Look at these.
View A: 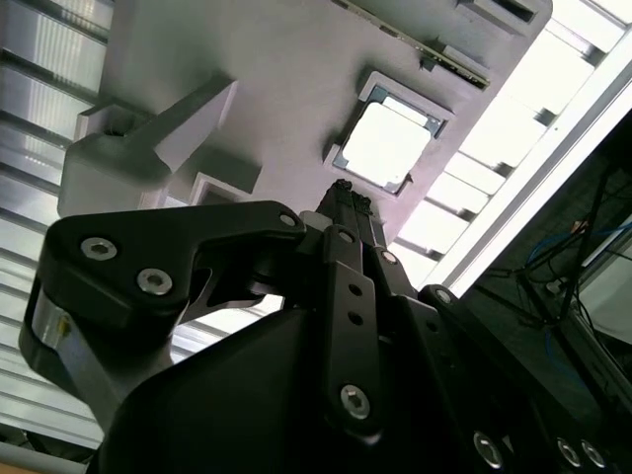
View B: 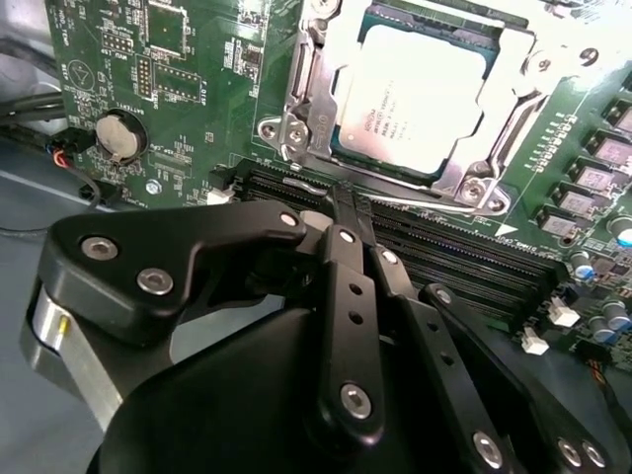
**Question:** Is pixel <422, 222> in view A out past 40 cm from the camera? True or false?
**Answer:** False.

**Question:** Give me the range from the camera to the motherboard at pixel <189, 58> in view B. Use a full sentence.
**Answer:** Judging by eye, the motherboard at pixel <189, 58> in view B is 14.8 cm from the camera.

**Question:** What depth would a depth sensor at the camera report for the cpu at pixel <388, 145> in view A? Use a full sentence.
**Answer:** The distance between the lens and the cpu at pixel <388, 145> in view A is 23.6 cm.

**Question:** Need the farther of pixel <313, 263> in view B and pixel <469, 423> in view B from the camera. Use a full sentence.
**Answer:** Out of pixel <313, 263> in view B and pixel <469, 423> in view B, the one further from the camera is pixel <313, 263> in view B.

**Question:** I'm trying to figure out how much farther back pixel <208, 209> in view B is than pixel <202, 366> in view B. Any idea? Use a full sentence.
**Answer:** The range offset of pixel <208, 209> in view B beyond pixel <202, 366> in view B is 3.2 cm.

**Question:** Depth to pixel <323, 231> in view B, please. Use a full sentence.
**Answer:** In camera coordinates, pixel <323, 231> in view B has a depth of 12.2 cm.

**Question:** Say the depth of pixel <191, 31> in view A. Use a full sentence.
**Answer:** Pixel <191, 31> in view A sits 22.2 cm from the camera.

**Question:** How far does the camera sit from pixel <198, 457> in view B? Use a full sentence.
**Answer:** Seen from the camera, pixel <198, 457> in view B lies at a depth of 5.2 cm.

